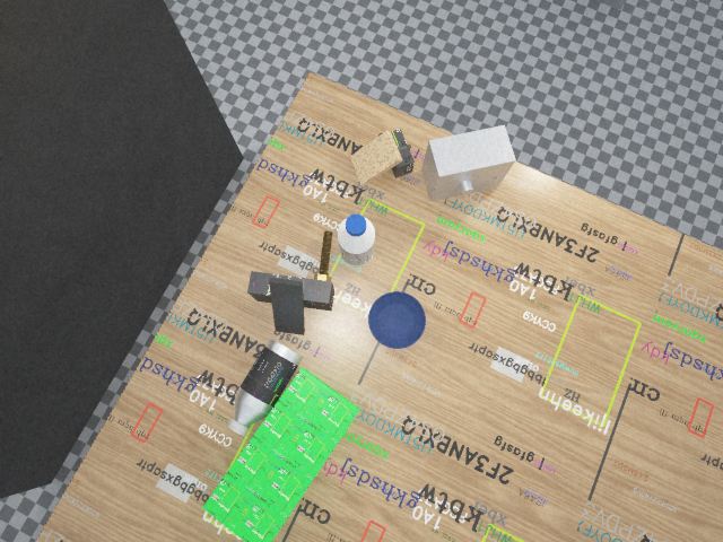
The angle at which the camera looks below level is 76 deg.
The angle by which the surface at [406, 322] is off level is 0 deg.
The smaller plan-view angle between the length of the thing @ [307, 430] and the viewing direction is 35 deg.
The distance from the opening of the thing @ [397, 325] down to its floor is 2.2 cm.
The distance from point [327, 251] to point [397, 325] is 16.9 cm.
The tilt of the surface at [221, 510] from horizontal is 0 deg.
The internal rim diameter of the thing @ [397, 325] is 8.9 cm.
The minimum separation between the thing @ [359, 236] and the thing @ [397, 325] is 6.2 cm.
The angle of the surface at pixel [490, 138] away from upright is 90 deg.
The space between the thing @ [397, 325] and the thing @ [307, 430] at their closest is 10.0 cm.
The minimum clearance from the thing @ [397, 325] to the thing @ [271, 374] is 11.3 cm.
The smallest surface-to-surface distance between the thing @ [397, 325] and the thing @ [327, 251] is 7.9 cm.
